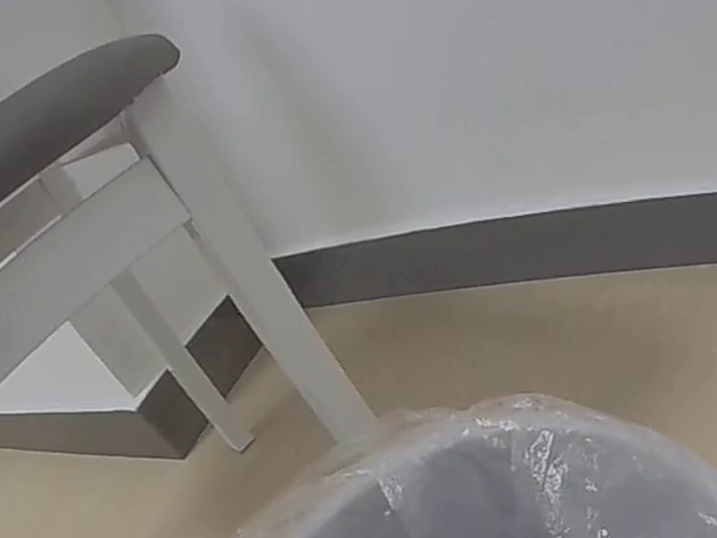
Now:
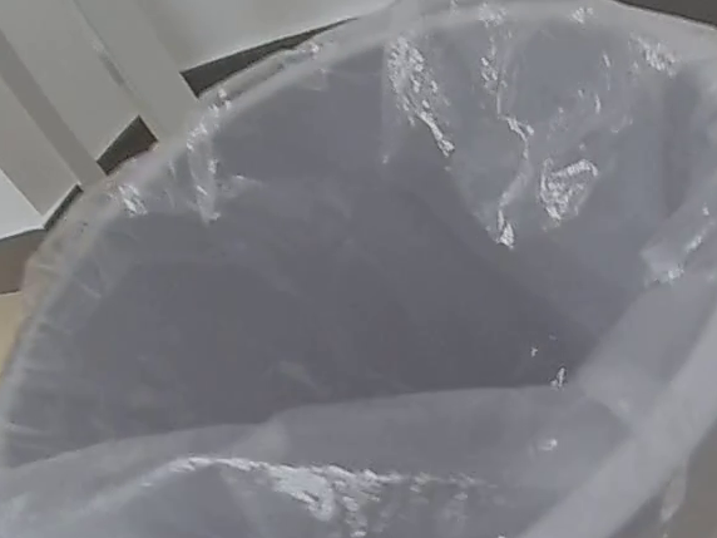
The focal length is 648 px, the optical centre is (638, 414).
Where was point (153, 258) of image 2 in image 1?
out of view
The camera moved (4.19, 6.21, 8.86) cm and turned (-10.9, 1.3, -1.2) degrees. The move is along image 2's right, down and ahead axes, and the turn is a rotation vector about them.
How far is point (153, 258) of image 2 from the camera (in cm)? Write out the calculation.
Match in image 1: out of view, so can't triangulate
Depth ≈ 19.1 cm
